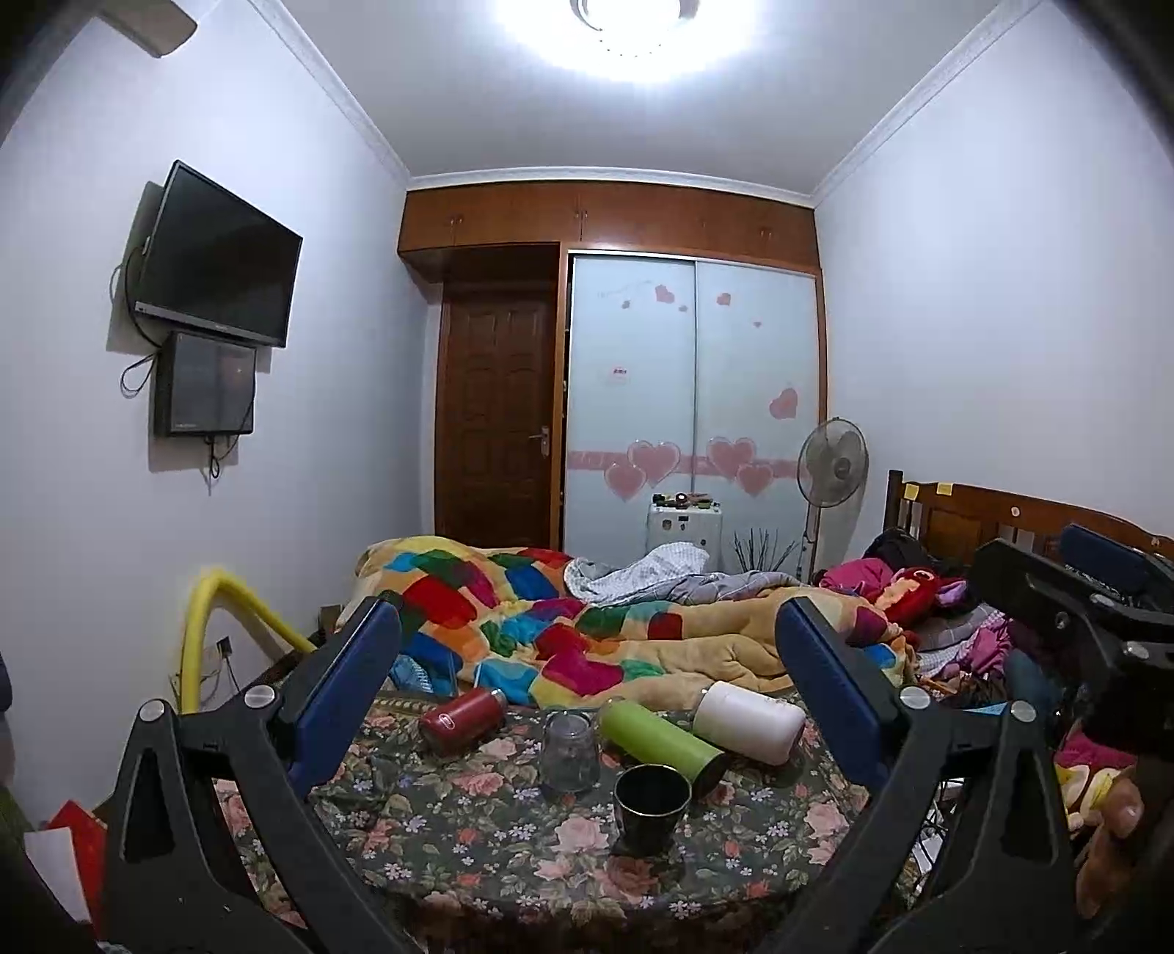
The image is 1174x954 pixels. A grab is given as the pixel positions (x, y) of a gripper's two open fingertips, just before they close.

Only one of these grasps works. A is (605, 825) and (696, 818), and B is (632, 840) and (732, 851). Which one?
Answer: A

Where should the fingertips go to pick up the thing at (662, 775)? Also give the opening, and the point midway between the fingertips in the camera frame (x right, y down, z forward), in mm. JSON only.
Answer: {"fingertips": [[603, 802], [697, 810]], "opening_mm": 90, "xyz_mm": [58, 313, 335]}

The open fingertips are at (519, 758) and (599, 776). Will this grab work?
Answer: No

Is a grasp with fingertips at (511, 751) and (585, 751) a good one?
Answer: No

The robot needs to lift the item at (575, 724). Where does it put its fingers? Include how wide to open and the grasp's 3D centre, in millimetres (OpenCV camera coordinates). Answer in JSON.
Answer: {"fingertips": [[533, 747], [606, 747]], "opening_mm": 82, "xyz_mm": [-20, 307, 438]}

